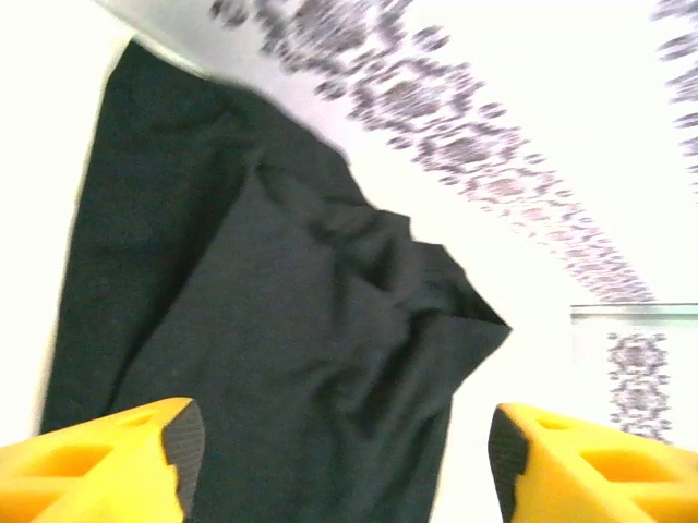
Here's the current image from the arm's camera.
Estimate, in the real 3D scene, the distance from pixel [141, 64] to pixel [462, 378]. Tell me briefly.

It's about 275 millimeters.

please estimate depth for pixel [166, 172]
Tell me briefly.

About 179 millimeters from the camera.

Pixel [462, 378] vs pixel [106, 134]: is the first one nearer the camera? True or false?

False

Estimate depth: pixel [68, 65]. Tell me briefly.

Roughly 163 millimeters from the viewpoint.

How much distance separates the camera from pixel [213, 223]? Tell me briefly.

I'd say 187 millimeters.

Let me know the depth of pixel [165, 376]. Tell me briefly.

Somewhere near 169 millimeters.

